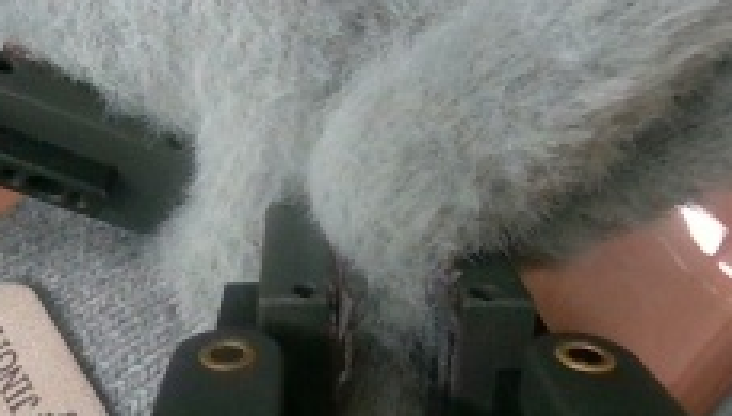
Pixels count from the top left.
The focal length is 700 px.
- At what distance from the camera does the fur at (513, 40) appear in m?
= 0.081
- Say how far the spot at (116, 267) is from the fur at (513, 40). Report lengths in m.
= 0.087
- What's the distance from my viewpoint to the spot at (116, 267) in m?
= 0.130
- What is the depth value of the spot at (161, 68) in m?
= 0.103
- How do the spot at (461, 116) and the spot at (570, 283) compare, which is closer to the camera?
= spot at (461, 116)
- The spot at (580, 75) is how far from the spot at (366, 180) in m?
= 0.026
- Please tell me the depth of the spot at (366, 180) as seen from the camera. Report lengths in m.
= 0.084
